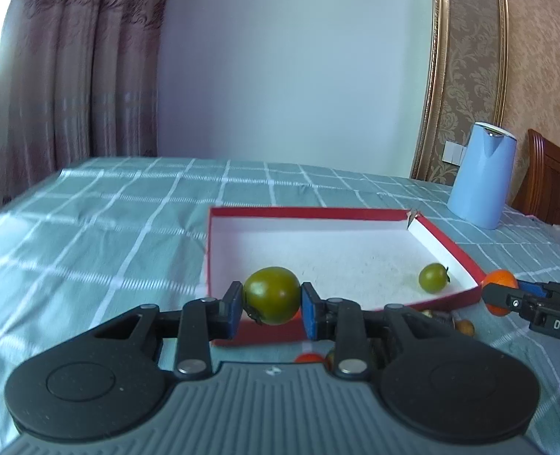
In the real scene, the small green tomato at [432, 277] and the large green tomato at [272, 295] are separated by 21.9 cm, point to point.
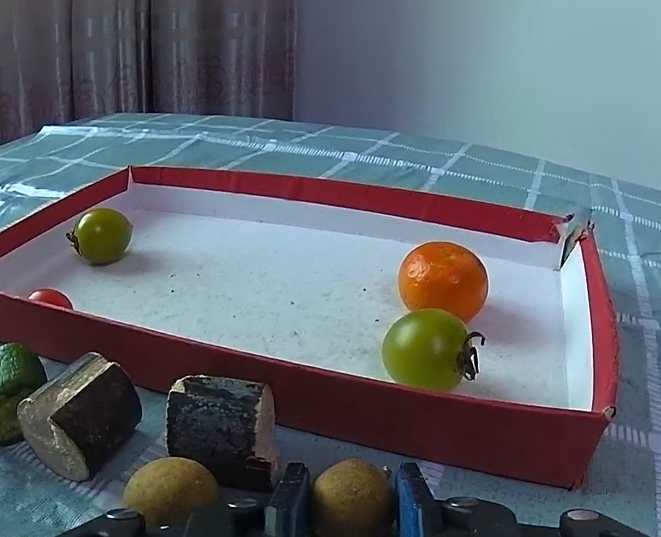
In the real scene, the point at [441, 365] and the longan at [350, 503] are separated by 8.7 cm, point to point.
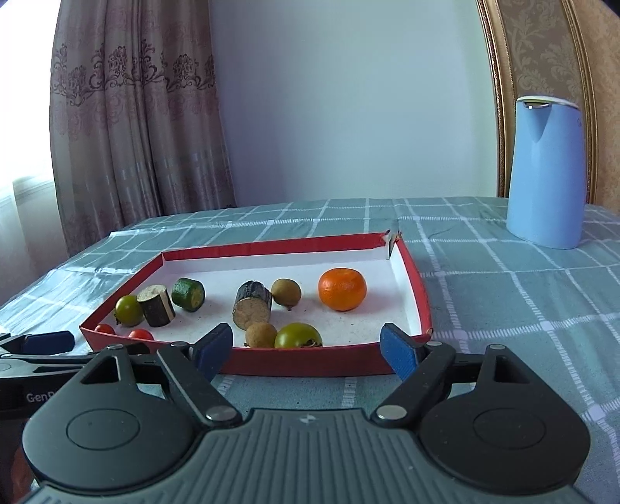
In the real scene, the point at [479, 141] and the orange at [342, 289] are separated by 94.1 cm, point to point.
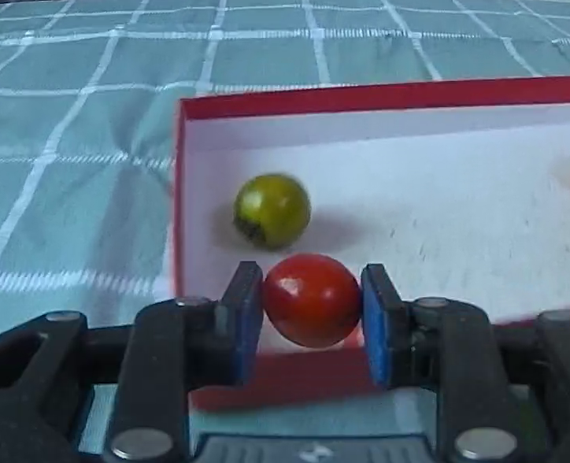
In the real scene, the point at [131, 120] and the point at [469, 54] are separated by 29.4 cm, point to point.
